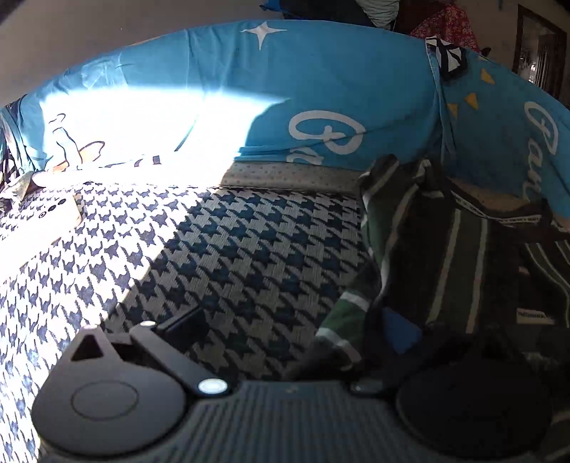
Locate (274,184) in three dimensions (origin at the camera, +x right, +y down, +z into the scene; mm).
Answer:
(-16, -59, 251)

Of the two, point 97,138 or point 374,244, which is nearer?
point 374,244

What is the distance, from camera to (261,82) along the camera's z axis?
23.7 cm

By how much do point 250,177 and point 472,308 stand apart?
0.22 meters

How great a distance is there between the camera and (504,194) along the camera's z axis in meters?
0.24

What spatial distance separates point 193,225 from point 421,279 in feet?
0.59

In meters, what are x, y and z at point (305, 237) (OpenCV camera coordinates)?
(0.011, -0.006, 0.204)

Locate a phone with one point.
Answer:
(39, 228)

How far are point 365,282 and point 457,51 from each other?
0.941ft

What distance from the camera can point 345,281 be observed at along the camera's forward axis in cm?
17.5

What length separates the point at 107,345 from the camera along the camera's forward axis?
68mm

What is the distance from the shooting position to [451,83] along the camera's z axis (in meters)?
0.21

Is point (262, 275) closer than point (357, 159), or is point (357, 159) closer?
point (262, 275)

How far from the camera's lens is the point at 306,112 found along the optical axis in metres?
0.25

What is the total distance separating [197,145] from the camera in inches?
10.80

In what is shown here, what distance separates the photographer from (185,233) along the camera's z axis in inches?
8.14

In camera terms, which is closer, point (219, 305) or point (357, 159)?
point (219, 305)

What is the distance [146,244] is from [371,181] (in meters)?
0.19
